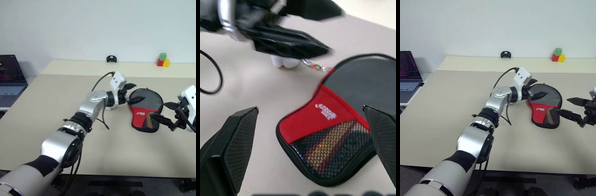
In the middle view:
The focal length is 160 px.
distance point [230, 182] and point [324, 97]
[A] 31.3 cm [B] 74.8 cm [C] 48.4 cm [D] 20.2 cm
[D]

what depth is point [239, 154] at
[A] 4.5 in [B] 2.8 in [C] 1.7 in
[B]

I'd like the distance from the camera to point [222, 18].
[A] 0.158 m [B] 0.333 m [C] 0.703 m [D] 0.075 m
[A]

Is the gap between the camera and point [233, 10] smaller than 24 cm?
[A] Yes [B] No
[A]

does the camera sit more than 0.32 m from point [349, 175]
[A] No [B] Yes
[A]

